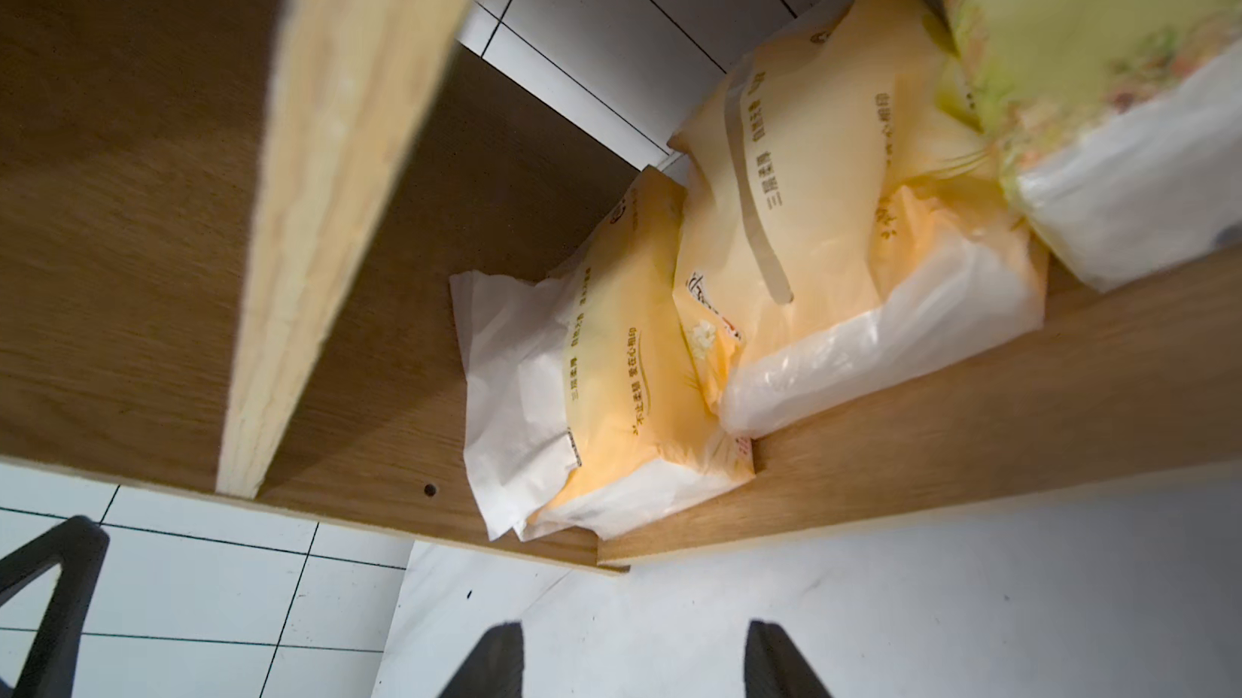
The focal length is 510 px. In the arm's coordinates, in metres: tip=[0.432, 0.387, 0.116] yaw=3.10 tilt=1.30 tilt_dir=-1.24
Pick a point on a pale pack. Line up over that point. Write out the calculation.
Pale pack: pixel (1143, 68)
Where the gripper would land: (908, 696)
Error right in the image ≈ 0.103 m
Error up in the image ≈ 0.068 m
Image right, in the arm's axes = (cos(yaw), sin(yaw)) = (cos(3.10), sin(3.10)) = (-0.999, 0.042)
Image up, in the arm's axes = (-sin(yaw), cos(yaw)) = (-0.042, -0.999)
Move = error right × image right + error up × image up = 0.103 × (-0.999, 0.042) + 0.068 × (-0.042, -0.999) = (-0.106, -0.064) m
Goal = tip + move = (0.432, 0.387) + (-0.106, -0.064) = (0.326, 0.323) m
Length of the move = √((-0.106)² + (-0.064)²) = 0.124 m
Lined up already (within 0.02 m)? 0.124 ≥ 0.02, so no
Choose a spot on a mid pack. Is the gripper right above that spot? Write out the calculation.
Mid pack: pixel (829, 224)
Where the gripper would land: (908, 696)
Error right in the image ≈ 0.049 m (measured parallel to the ground, though from here the point appears left of the landing spot)
Error up in the image ≈ 0.084 m
Image right, in the arm's axes = (cos(yaw), sin(yaw)) = (cos(3.10), sin(3.10)) = (-0.999, 0.042)
Image up, in the arm's axes = (-sin(yaw), cos(yaw)) = (-0.042, -0.999)
Move = error right × image right + error up × image up = 0.049 × (-0.999, 0.042) + 0.084 × (-0.042, -0.999) = (-0.052, -0.082) m
Goal = tip + move = (0.432, 0.387) + (-0.052, -0.082) = (0.380, 0.305) m
Length of the move = √((-0.052)² + (-0.082)²) = 0.097 m
Lined up (within 0.02 m)? 0.097 ≥ 0.02, so no
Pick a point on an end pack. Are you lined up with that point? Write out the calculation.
End pack: pixel (634, 395)
Where the gripper would land: (908, 696)
Error right in the image ≈ -0.027 m
Error up in the image ≈ 0.077 m
Image right, in the arm's axes = (cos(yaw), sin(yaw)) = (cos(3.10), sin(3.10)) = (-0.999, 0.042)
Image up, in the arm's axes = (-sin(yaw), cos(yaw)) = (-0.042, -0.999)
Move = error right × image right + error up × image up = -0.027 × (-0.999, 0.042) + 0.077 × (-0.042, -0.999) = (0.024, -0.078) m
Goal = tip + move = (0.432, 0.387) + (0.024, -0.078) = (0.456, 0.309) m
Length of the move = √(0.024² + (-0.078)²) = 0.082 m
Lined up (within 0.02 m)? 0.082 ≥ 0.02, so no
